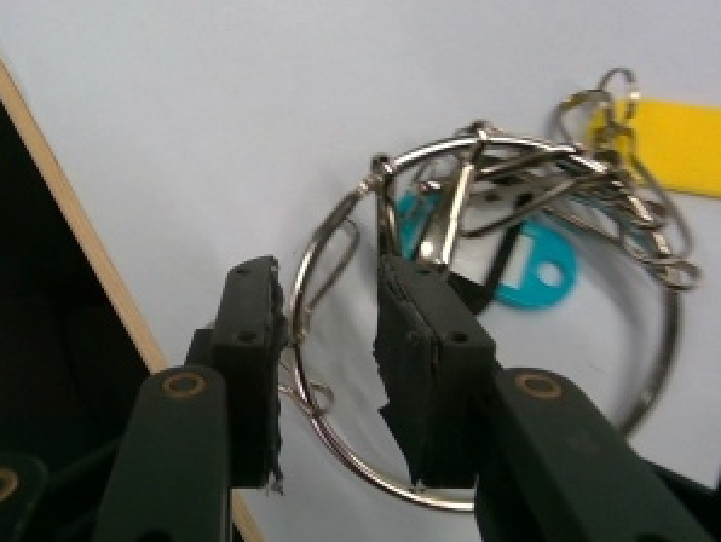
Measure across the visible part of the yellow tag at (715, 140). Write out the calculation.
Real span ≈ 2.3 cm
Edge pixels: (709, 198), (720, 107)
Apparent span = √((720 − 709)² + (198 − 107)²) = 92 px
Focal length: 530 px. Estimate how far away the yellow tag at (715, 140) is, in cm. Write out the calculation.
Distance = focal length × real span / apparent span = 530 × 2.3 / 92 = 13.2 cm
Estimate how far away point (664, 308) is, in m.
0.127
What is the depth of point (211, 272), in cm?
14.8
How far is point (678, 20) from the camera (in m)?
0.139
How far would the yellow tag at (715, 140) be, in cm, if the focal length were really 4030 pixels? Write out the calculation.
Distance = focal length × real span / apparent span = 4030 × 2.3 / 92 = 100.8 cm
